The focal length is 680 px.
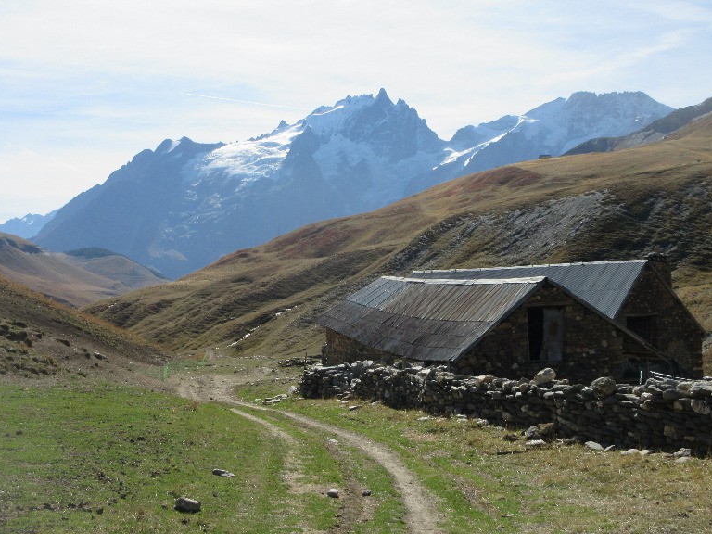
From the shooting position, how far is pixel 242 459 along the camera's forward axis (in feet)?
55.6

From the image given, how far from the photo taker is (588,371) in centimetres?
2830

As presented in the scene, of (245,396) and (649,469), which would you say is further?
(245,396)

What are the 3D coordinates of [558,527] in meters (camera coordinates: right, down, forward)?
(3.43, 4.44, 11.74)

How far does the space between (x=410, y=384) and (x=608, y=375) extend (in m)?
8.68

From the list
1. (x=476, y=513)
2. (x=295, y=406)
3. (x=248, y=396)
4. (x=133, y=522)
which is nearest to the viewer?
(x=133, y=522)

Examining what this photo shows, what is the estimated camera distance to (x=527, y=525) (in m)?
12.1

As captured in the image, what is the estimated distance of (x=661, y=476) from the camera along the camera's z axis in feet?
45.2

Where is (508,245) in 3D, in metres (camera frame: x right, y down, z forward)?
(17.87, -2.55, 80.86)

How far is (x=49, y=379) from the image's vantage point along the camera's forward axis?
28.4 meters

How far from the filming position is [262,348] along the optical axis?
7278 centimetres

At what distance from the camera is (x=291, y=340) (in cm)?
7194

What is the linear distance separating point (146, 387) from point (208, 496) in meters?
21.7

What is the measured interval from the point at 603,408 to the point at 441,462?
13.9ft

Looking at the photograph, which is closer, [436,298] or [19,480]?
[19,480]

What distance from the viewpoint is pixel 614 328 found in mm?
28687

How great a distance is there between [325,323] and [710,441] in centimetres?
3099

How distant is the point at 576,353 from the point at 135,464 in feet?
64.1

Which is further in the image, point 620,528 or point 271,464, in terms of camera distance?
point 271,464

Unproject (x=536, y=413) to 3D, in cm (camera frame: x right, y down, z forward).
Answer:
(504, 409, 1932)

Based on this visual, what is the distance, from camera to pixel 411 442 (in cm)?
2026

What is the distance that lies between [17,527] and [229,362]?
51570 millimetres

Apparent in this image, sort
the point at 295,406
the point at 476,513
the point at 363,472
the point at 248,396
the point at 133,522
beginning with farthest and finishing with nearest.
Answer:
the point at 248,396 → the point at 295,406 → the point at 363,472 → the point at 476,513 → the point at 133,522
